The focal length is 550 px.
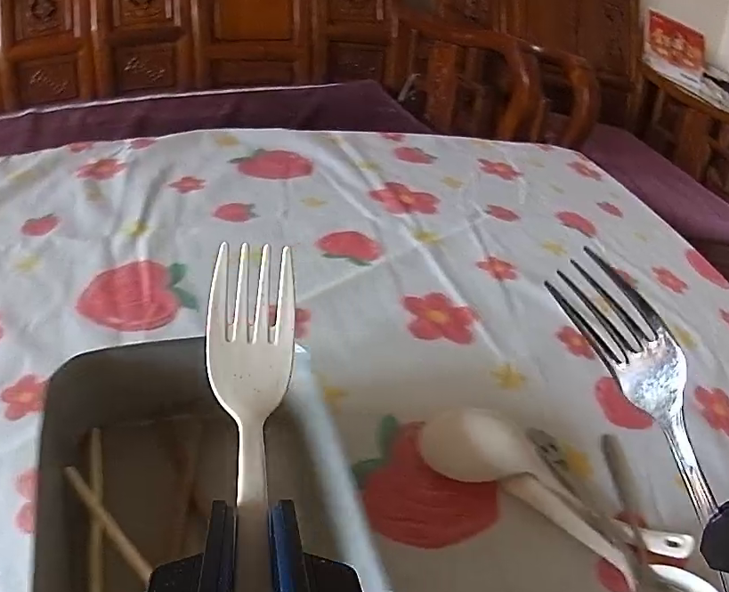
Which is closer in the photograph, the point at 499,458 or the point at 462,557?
the point at 462,557

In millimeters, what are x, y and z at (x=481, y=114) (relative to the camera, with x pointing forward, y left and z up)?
(921, -214, 322)

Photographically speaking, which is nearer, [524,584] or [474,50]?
[524,584]

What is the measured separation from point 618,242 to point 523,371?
28.9 cm

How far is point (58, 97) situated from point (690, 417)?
1.26 m

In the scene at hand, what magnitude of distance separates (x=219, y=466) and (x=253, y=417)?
0.402ft

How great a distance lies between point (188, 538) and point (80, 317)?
7.13 inches

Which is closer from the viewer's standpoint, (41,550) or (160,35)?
(41,550)

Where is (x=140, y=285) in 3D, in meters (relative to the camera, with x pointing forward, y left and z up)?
(0.362, 0.156, 0.010)

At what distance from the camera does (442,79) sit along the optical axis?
3.359ft

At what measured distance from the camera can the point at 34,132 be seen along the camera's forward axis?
2.869ft

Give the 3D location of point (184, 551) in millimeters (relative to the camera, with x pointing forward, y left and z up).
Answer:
(212, 77, -112)

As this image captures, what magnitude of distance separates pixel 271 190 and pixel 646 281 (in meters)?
0.38

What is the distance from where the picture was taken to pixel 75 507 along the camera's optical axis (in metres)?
0.20

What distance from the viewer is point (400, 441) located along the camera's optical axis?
289mm

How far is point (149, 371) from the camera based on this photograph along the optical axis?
0.808ft

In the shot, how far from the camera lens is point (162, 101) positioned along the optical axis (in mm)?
1030

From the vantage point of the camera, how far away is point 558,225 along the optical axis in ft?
1.80

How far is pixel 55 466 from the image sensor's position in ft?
0.64

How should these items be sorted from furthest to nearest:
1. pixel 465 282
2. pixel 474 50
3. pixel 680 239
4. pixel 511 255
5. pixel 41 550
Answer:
pixel 474 50
pixel 680 239
pixel 511 255
pixel 465 282
pixel 41 550

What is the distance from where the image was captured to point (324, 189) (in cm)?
51.9

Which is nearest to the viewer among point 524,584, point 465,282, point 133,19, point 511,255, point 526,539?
point 524,584

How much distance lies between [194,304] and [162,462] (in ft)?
0.43
